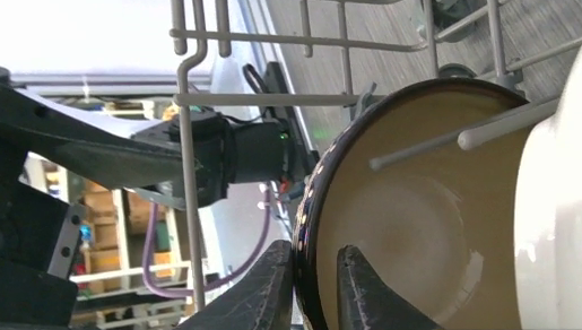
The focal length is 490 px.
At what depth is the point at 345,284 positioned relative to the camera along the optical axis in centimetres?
10.1

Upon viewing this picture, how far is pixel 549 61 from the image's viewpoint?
0.218 meters

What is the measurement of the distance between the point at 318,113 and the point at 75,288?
265 mm

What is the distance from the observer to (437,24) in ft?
0.883

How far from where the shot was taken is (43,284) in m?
0.268

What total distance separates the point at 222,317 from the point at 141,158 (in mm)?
196

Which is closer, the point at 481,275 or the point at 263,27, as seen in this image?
the point at 481,275

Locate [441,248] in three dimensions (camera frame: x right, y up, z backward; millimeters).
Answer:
(53, -29, -167)

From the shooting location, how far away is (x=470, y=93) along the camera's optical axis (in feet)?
0.507

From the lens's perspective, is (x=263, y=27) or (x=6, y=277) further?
(x=263, y=27)

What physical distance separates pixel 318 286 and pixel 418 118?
76 mm

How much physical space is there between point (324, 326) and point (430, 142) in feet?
0.307

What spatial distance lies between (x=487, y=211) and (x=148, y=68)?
0.738m

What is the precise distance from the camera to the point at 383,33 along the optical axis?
0.347 m

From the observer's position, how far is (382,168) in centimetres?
15.7

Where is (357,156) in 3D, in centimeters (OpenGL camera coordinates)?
(2.1, 0.3, -15.4)

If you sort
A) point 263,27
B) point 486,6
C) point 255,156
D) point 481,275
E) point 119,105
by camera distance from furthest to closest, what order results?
point 119,105
point 263,27
point 255,156
point 486,6
point 481,275

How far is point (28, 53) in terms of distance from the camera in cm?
73.5

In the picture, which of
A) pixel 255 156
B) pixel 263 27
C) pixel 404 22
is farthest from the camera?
pixel 263 27

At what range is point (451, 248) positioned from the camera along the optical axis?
0.167m

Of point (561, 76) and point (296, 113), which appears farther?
point (296, 113)

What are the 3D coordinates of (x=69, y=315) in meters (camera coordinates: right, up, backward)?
(-0.123, -0.085, -0.277)

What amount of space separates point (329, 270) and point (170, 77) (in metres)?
0.786
